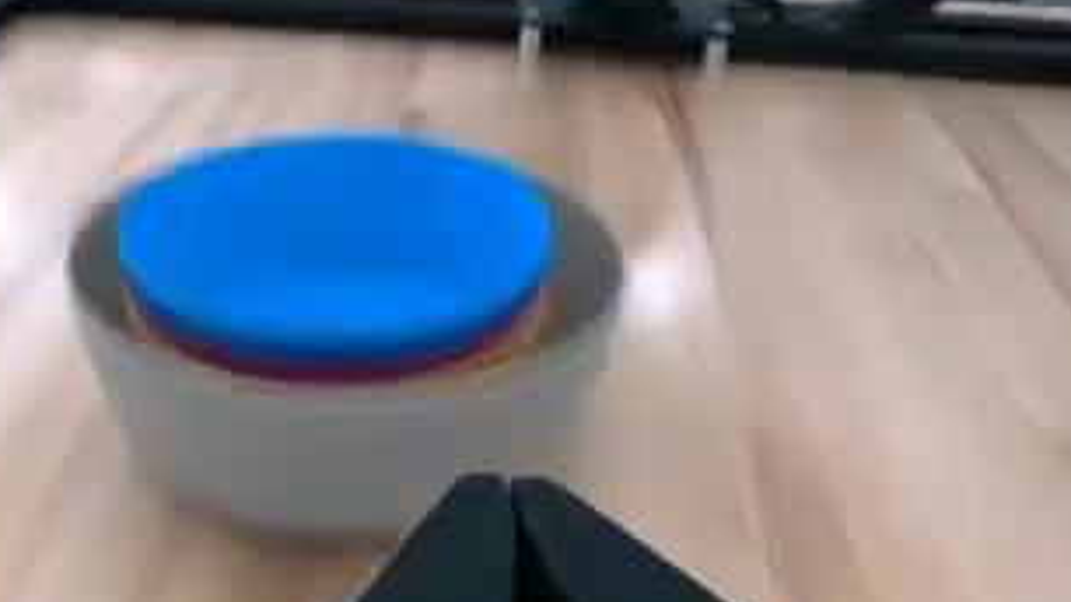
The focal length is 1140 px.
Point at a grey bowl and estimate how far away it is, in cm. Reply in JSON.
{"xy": [316, 463], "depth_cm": 27.8}
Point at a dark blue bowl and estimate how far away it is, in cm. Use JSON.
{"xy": [341, 253], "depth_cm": 35.2}
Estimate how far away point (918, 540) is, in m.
0.312
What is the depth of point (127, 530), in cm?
30.1
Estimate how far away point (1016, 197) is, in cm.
51.9
